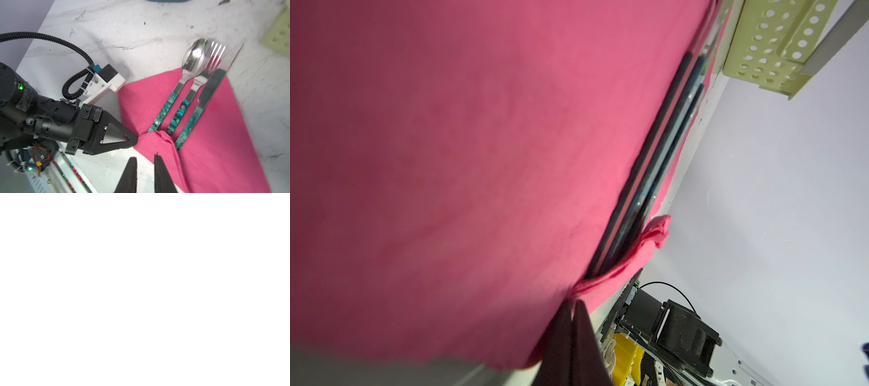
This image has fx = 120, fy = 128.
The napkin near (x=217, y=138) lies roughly 152 mm from the fingertips.
